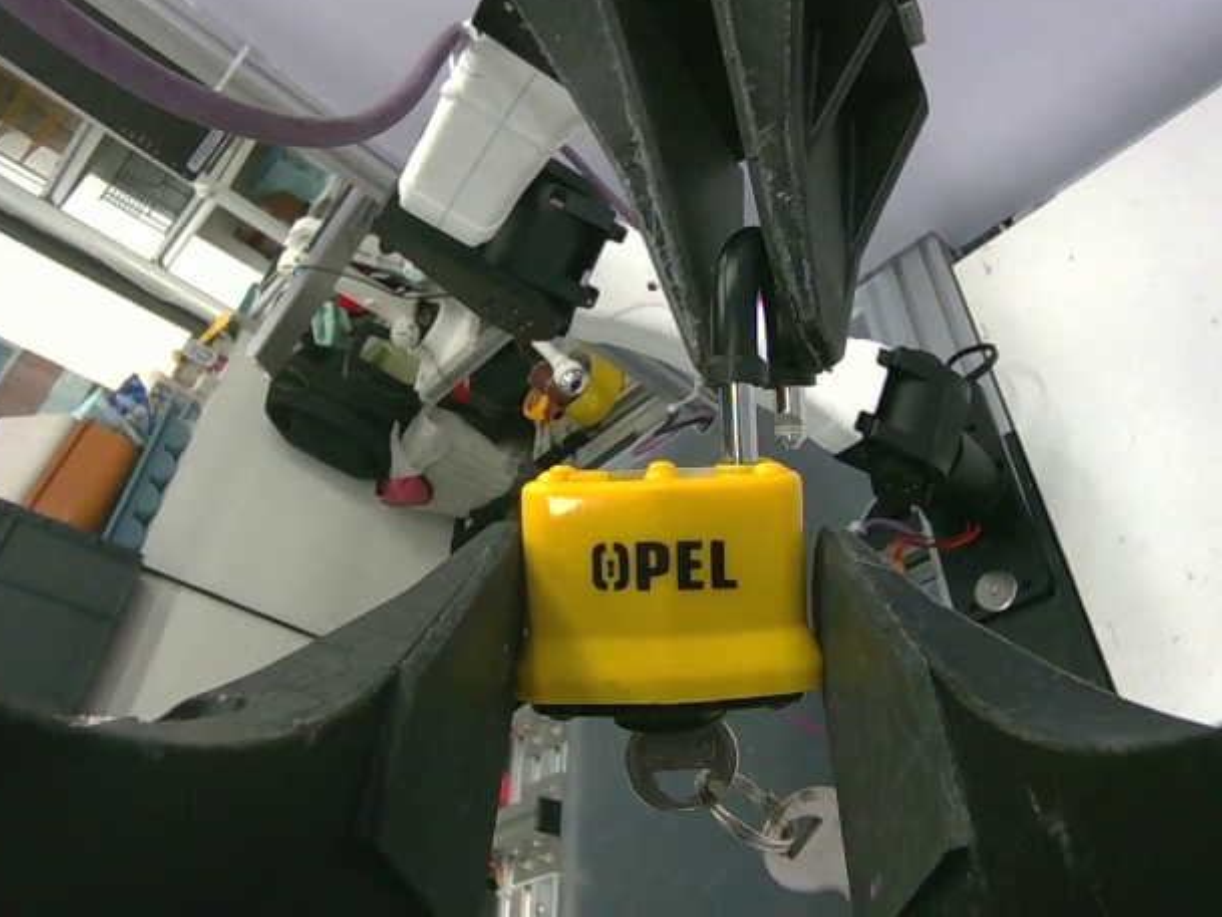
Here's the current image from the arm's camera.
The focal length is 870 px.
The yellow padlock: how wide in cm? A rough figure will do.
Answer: 4 cm
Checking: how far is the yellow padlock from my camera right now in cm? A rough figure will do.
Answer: 13 cm
